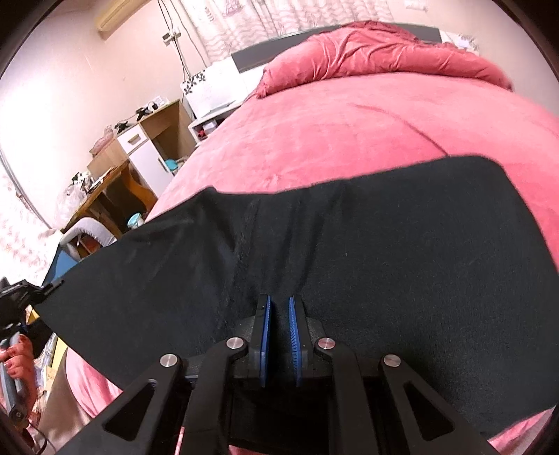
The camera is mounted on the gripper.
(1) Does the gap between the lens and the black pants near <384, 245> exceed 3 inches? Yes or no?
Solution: yes
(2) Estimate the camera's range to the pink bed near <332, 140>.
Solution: 11.5 inches
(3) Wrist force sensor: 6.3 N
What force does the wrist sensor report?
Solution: The wrist sensor reports a force of 6.3 N.
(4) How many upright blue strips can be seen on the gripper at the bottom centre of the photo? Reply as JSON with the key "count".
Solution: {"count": 2}
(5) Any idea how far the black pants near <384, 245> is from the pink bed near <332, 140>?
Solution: 9.0 inches
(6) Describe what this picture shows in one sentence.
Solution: A robot gripper is in front of a large piece of black fabric spread over a pink bed, with wooden furniture in the background on the left.
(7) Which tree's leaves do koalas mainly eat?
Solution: Eucalyptus
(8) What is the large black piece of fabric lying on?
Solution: The pink bed
